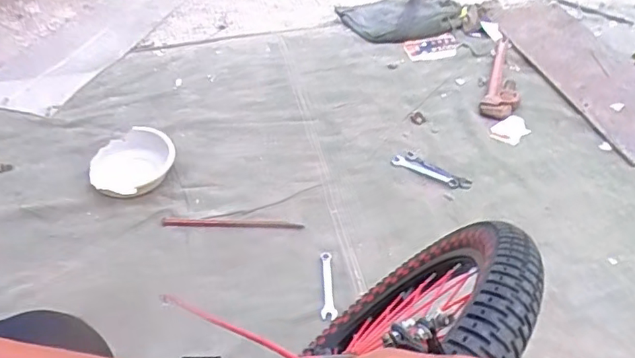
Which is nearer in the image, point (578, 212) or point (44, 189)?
point (578, 212)

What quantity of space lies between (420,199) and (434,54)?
1.552 ft

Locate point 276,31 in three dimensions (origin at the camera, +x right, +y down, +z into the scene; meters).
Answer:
(-0.114, -0.405, 1.482)

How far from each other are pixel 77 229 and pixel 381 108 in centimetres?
69.0

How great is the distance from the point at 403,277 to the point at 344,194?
362 mm

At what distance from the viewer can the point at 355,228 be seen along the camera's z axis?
3.357 ft

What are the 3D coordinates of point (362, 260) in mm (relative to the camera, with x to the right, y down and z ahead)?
(82, 147, 968)

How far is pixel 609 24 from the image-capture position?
4.726 ft

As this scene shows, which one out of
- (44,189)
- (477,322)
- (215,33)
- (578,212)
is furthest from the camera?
(215,33)

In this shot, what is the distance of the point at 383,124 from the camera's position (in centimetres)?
121.0

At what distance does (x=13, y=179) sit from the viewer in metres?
1.149

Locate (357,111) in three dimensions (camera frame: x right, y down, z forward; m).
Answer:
(0.091, -0.153, 1.219)

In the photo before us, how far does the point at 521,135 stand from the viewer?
46.03 inches

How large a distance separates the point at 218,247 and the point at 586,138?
0.805 meters

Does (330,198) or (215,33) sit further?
(215,33)

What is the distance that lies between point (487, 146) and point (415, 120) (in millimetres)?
168

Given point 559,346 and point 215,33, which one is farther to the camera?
point 215,33

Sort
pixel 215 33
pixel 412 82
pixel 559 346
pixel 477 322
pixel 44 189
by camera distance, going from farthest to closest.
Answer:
pixel 215 33 > pixel 412 82 > pixel 44 189 > pixel 559 346 > pixel 477 322

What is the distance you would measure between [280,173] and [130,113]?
1.489 ft

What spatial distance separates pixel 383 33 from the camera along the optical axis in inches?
54.21

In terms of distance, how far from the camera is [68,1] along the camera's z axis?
180.5cm

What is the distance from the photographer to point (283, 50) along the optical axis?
137.6 centimetres

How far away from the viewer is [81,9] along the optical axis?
179.6 cm
